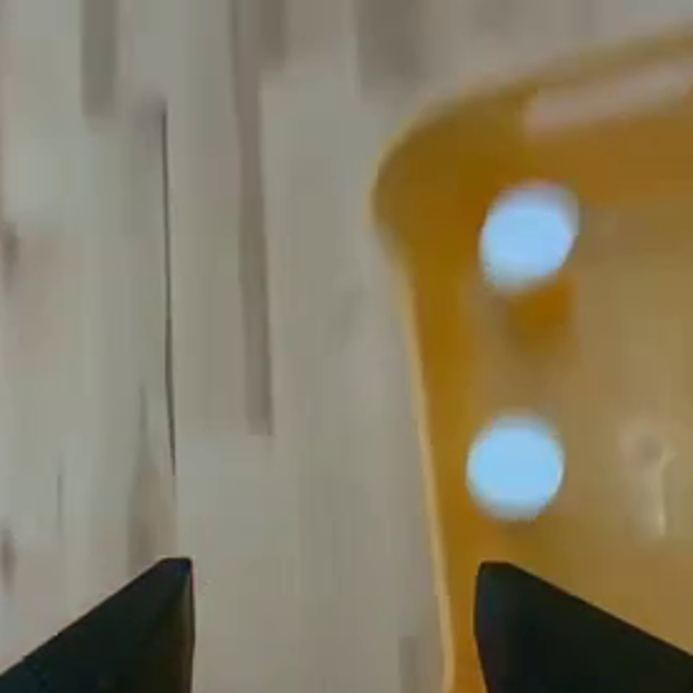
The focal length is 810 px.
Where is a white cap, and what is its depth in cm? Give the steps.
Position in the image: (516, 454)
Edges: (516, 416), (516, 519)
Span in the image = 519 − 416 = 103 px
Real span ≈ 2.9 cm
Depth = focal length × real span / span in the image = 810 × 2.9 / 103 = 22.8 cm
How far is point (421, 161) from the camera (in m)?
0.24
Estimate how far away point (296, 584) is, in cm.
30.9
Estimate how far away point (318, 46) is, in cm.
33.4
